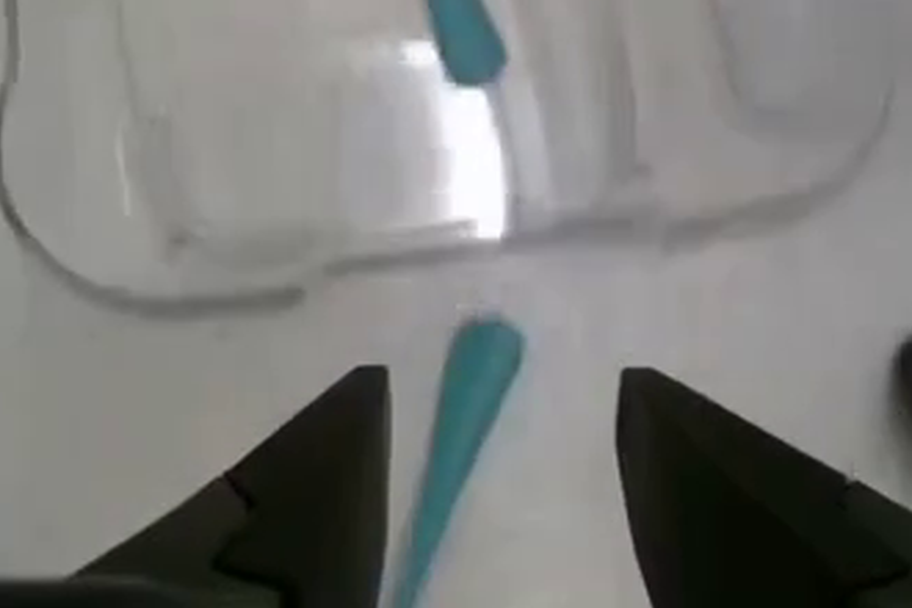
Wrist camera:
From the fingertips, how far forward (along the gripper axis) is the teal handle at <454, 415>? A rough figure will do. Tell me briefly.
About 0.14 meters along the axis.
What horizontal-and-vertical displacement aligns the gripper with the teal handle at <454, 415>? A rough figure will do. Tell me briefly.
0.00 meters to the left and 0.09 meters down.
